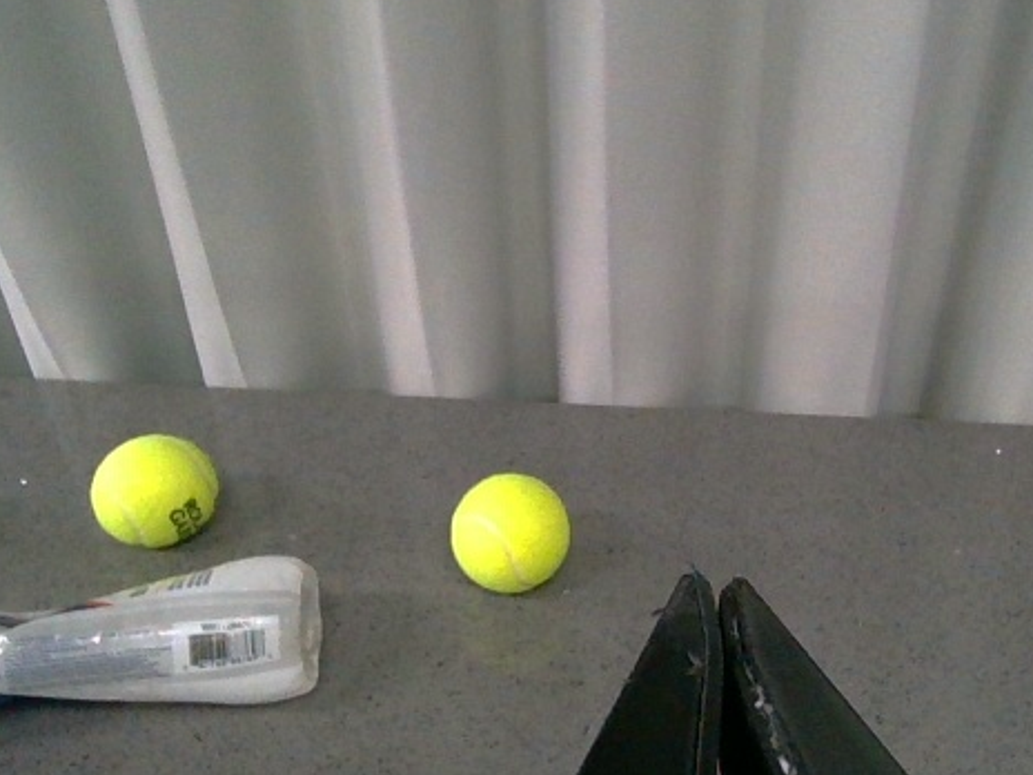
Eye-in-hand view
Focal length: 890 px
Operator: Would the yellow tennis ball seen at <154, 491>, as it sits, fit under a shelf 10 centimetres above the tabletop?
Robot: Yes
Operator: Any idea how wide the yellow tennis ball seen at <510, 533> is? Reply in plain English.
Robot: From the image, the width of the yellow tennis ball seen at <510, 533> is estimated at 6.6 centimetres.
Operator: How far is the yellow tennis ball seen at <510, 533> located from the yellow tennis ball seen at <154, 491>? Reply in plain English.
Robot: The segment joining the yellow tennis ball seen at <510, 533> and the yellow tennis ball seen at <154, 491> has a length of 22.0 centimetres.
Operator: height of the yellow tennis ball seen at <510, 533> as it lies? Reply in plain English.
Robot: The yellow tennis ball seen at <510, 533> rises 5.9 centimetres from the tabletop.
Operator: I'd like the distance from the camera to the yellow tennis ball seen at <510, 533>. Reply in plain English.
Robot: The image puts the yellow tennis ball seen at <510, 533> at a depth of 49.4 centimetres.
